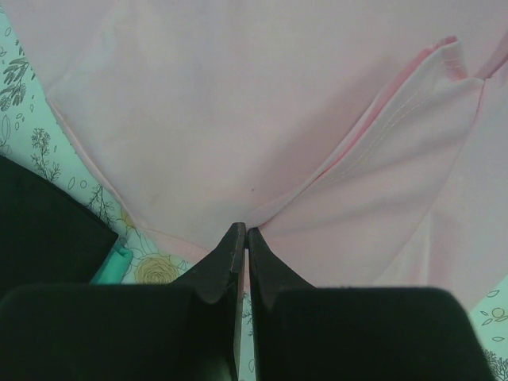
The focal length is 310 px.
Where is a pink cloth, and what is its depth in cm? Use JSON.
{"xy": [216, 114], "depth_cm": 22.7}
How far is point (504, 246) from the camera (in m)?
0.203
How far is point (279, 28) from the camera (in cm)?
21.4
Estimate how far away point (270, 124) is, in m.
0.223
